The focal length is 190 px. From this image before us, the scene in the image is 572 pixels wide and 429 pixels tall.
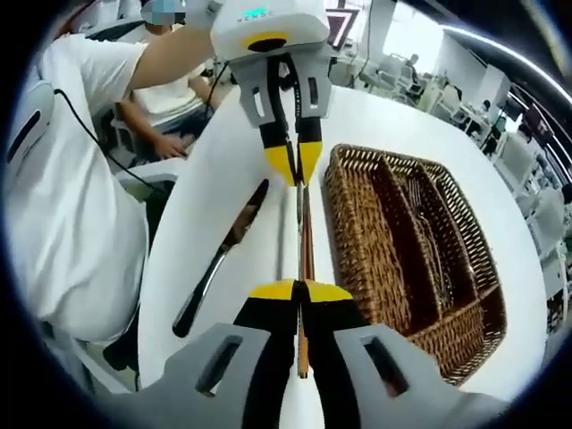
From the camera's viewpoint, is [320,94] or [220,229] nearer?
[320,94]

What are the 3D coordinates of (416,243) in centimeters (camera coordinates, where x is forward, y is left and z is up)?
(17.9, -13.5, -4.7)

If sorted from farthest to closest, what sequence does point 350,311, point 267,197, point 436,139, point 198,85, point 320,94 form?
point 198,85 > point 436,139 > point 267,197 > point 320,94 > point 350,311

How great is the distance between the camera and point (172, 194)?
0.224 metres

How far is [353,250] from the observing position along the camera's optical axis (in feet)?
0.567

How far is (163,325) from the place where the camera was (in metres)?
0.124

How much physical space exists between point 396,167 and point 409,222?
0.124 m

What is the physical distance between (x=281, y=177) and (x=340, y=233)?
0.397ft

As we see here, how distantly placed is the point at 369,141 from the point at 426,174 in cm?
16.5

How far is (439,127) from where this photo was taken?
608 millimetres

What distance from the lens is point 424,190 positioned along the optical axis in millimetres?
255

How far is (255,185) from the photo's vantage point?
25.6 cm

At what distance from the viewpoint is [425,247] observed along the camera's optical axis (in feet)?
0.716

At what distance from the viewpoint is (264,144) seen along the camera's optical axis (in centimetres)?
15.7

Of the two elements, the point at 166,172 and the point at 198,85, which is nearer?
the point at 166,172

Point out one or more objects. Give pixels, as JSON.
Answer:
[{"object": "chopsticks", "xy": [305, 258]}]

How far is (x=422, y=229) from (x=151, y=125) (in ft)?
3.028

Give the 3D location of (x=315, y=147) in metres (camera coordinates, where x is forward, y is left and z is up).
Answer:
(0.158, -0.016, 0.047)
